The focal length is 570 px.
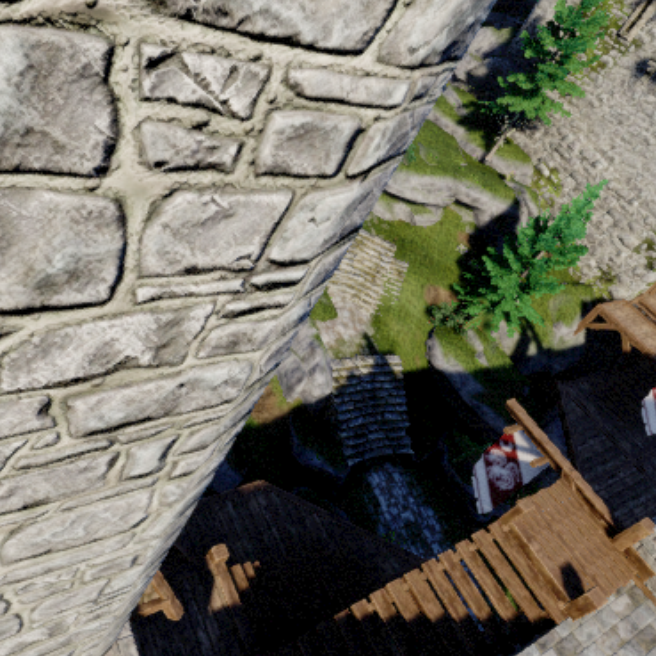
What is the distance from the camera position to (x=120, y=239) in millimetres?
1786

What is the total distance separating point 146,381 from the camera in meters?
2.53

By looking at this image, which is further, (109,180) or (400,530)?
(400,530)

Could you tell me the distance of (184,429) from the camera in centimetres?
309

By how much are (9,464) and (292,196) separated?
1.76 meters

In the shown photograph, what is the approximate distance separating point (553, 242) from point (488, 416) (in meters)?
7.97

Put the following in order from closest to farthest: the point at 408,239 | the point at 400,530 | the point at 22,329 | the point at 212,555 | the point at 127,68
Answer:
the point at 127,68, the point at 22,329, the point at 212,555, the point at 400,530, the point at 408,239

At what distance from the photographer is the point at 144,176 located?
5.40ft

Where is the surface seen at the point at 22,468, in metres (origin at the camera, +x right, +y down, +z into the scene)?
(-1.43, 0.65, 2.55)

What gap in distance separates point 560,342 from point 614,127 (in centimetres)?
1155

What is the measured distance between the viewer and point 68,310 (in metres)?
1.91

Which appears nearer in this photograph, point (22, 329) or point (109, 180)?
point (109, 180)

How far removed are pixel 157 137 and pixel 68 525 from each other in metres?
2.62

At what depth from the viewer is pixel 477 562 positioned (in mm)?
12014

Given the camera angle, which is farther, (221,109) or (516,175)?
(516,175)

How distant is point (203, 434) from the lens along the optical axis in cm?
326

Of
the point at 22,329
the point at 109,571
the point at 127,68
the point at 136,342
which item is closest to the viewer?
the point at 127,68

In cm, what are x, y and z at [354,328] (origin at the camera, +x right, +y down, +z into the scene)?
(103, -14, 2646)

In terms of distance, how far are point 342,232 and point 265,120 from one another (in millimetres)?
913

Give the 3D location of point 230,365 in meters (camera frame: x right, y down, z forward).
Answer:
(-0.50, 0.17, 2.81)

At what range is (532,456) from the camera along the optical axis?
581 inches

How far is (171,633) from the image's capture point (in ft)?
35.6

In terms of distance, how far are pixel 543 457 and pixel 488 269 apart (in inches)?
575
